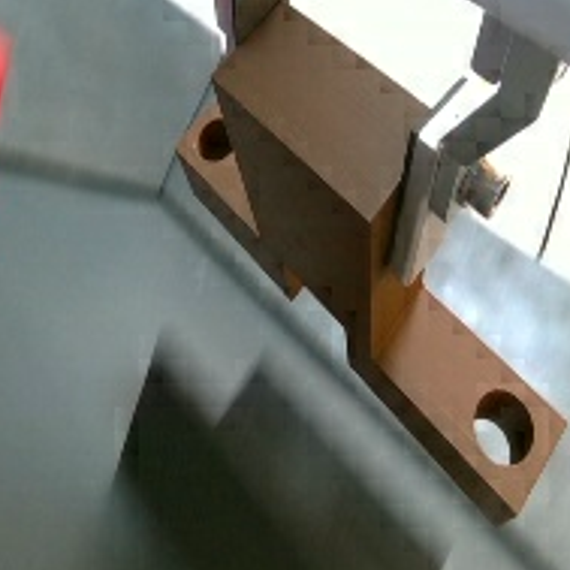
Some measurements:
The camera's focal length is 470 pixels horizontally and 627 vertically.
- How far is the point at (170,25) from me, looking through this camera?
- 56.4 cm
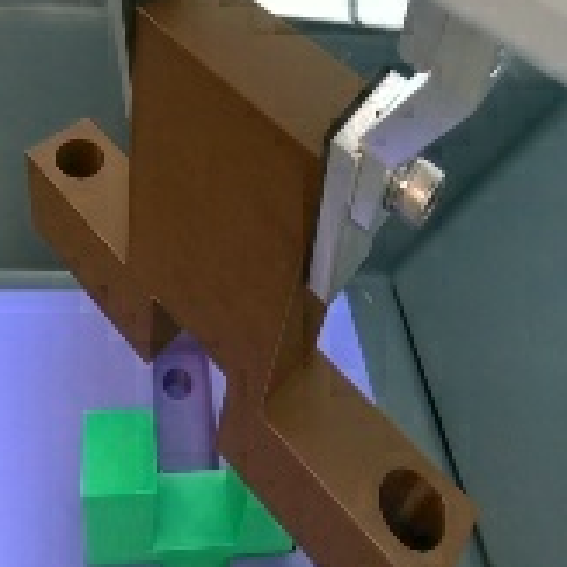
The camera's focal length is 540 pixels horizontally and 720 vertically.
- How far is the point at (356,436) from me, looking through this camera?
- 16.8 cm
